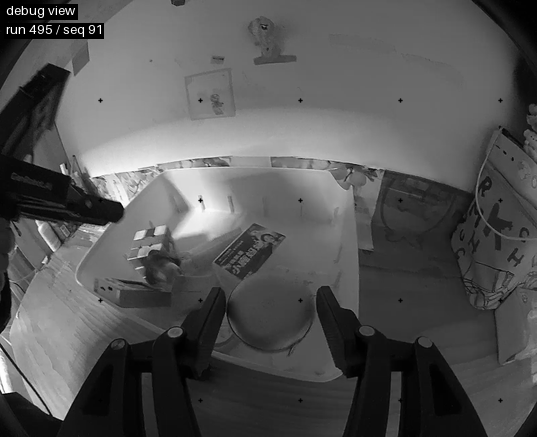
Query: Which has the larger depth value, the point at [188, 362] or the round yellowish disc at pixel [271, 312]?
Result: round yellowish disc at pixel [271, 312]
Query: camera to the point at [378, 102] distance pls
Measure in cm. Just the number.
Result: 18.2
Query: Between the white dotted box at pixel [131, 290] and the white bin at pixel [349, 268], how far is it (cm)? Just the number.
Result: 20.1
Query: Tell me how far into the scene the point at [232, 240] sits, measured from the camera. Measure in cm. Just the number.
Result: 26.8
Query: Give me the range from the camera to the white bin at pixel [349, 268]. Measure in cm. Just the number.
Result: 15.3
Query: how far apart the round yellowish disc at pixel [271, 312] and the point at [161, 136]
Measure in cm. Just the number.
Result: 33.0
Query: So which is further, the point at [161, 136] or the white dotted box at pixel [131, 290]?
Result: point at [161, 136]
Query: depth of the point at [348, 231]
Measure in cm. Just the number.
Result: 19.1
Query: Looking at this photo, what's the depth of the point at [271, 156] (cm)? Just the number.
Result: 26.9
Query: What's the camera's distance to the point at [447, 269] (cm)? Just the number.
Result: 22.3
